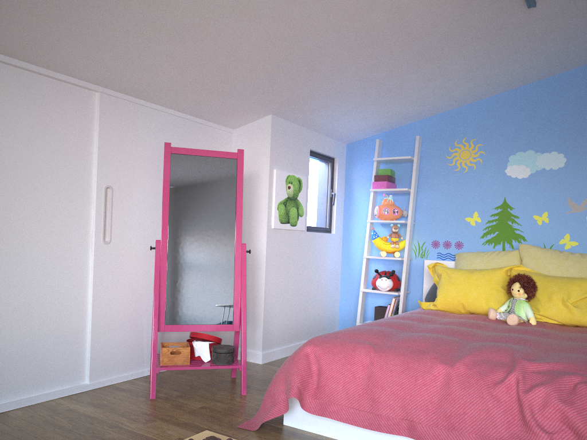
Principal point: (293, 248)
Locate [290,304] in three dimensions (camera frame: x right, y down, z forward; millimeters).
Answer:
(-21, 453, 4065)

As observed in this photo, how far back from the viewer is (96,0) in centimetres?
217

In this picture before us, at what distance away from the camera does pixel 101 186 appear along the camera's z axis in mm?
2972

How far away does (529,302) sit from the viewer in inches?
129

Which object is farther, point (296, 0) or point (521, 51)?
point (521, 51)

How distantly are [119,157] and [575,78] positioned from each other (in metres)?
3.27

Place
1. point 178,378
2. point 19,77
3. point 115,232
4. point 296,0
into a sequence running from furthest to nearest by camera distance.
1. point 178,378
2. point 115,232
3. point 19,77
4. point 296,0

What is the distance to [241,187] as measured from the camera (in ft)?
10.5

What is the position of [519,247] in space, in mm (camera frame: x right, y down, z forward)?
(1663, -5, 3732)

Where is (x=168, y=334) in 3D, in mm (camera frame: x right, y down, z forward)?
(-852, 594, 3467)

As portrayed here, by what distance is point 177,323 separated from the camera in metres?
3.03

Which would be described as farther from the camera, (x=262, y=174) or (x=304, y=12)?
(x=262, y=174)

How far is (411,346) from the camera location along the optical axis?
2385mm

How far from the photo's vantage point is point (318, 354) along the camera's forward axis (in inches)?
96.4

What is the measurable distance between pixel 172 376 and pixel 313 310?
4.78ft

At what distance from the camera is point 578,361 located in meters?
2.11

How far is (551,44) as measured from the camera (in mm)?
3273

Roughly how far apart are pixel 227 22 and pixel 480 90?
2267 millimetres

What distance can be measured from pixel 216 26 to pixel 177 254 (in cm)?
130

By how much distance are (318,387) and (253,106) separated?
6.74ft

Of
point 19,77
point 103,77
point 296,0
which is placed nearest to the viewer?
point 296,0

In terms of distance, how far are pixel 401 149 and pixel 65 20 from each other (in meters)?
2.95

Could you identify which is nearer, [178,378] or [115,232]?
[115,232]
